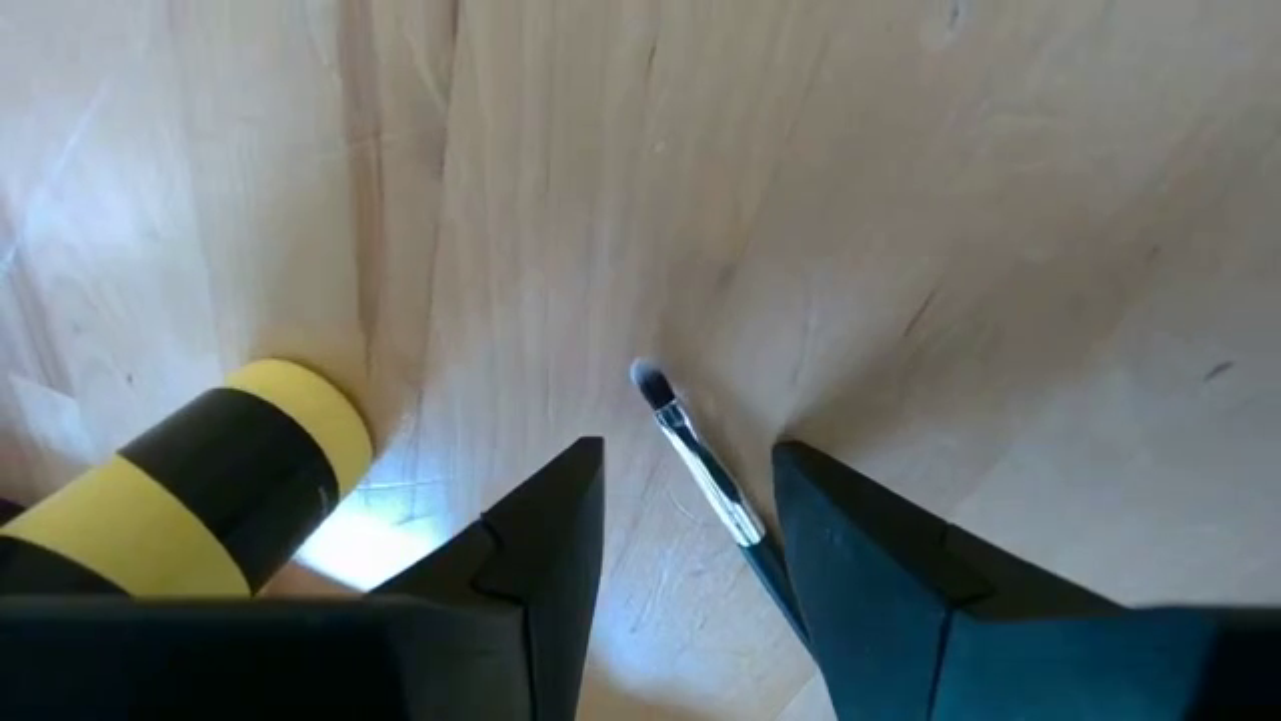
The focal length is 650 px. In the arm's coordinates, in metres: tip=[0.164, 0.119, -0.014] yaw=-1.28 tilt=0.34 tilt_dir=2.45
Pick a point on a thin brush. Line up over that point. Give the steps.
Thin brush: pixel (699, 461)
Going straight down, the gripper lands at: (701, 462)
Offset right in the image ≈ 0.000 m
Offset up in the image ≈ 0.000 m
Image right, in the arm's axes = (cos(yaw), sin(yaw)) = (cos(-1.28), sin(-1.28)) = (0.287, -0.958)
Image up, in the arm's axes = (-sin(yaw), cos(yaw)) = (0.958, 0.287)
Move = offset right × image right + offset up × image up = 0.000 × (0.287, -0.958) + 0.000 × (0.958, 0.287) = (0.000, 0.000) m
Goal = tip + move = (0.164, 0.119) + (0.000, 0.000) = (0.164, 0.119) m
Length of the move = √(0.000² + 0.000²) = 0.000 m
Lined up already (within 0.02 m)? 0.000 < 0.02, so yes
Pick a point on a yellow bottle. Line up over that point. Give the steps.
Yellow bottle: pixel (211, 481)
Going straight down, the gripper lands at: (701, 462)
Offset right in the image ≈ -0.077 m
Offset up in the image ≈ -0.002 m
Image right, in the arm's axes = (cos(yaw), sin(yaw)) = (cos(-1.28), sin(-1.28)) = (0.287, -0.958)
Image up, in the arm's axes = (-sin(yaw), cos(yaw)) = (0.958, 0.287)
Move = offset right × image right + offset up × image up = -0.077 × (0.287, -0.958) + (-0.002) × (0.958, 0.287) = (-0.024, 0.073) m
Goal = tip + move = (0.164, 0.119) + (-0.024, 0.073) = (0.140, 0.192) m
Length of the move = √((-0.024)² + 0.073²) = 0.077 m
Lined up already (within 0.02 m)? 0.077 ≥ 0.02, so no
